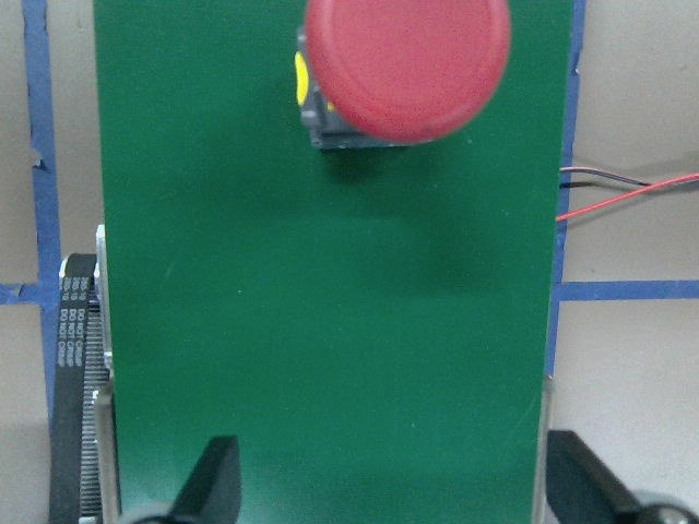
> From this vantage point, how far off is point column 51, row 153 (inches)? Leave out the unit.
8.8
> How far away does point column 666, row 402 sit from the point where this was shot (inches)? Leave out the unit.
10.9
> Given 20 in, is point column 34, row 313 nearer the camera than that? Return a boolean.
true
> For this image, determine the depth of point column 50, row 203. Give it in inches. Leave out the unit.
8.9
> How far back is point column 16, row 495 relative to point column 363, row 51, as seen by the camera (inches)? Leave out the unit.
5.9
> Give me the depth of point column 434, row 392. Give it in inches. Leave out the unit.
7.1
